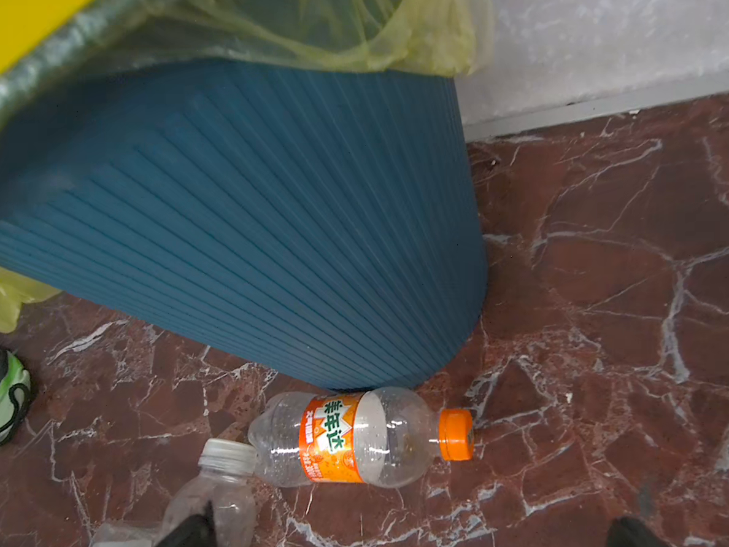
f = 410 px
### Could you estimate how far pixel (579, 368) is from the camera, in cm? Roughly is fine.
28 centimetres

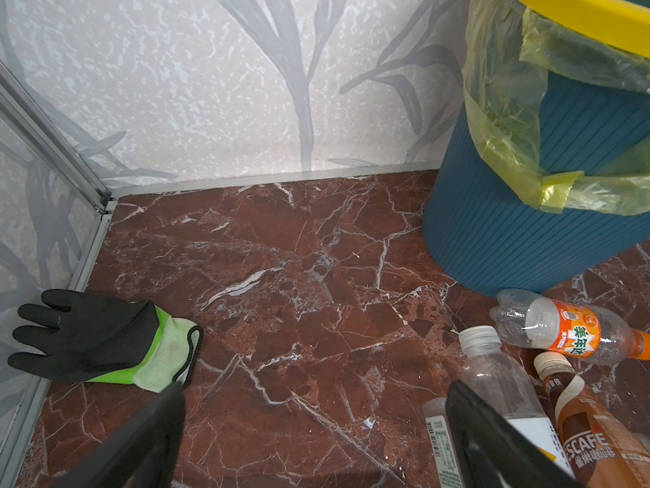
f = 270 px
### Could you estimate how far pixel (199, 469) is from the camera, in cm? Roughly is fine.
28 centimetres

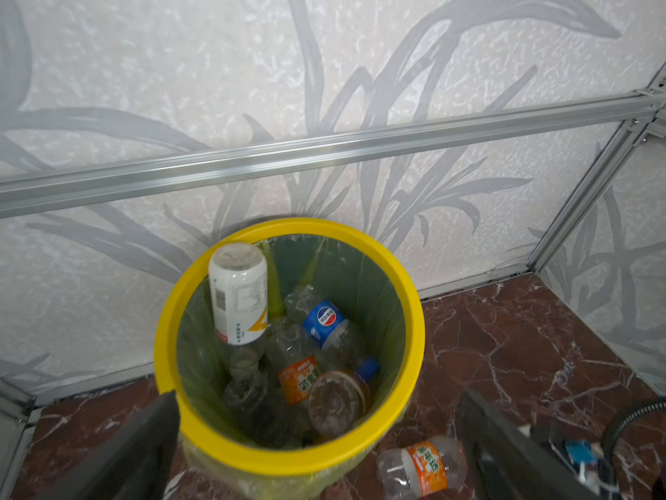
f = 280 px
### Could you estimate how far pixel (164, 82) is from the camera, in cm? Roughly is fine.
29 centimetres

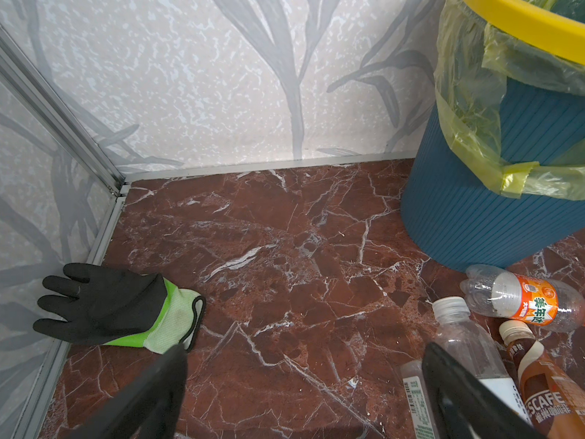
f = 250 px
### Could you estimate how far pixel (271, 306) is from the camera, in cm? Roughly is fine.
36 centimetres

